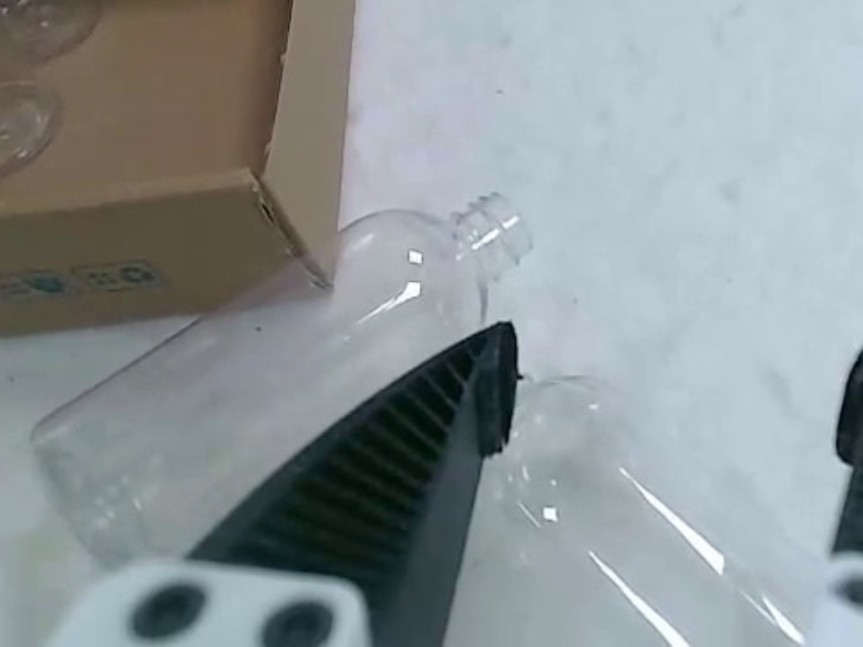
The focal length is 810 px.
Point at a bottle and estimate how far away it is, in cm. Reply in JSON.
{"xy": [149, 458], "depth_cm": 20.2}
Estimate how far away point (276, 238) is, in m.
0.195
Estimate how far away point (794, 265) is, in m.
0.212
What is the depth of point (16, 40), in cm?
27.4
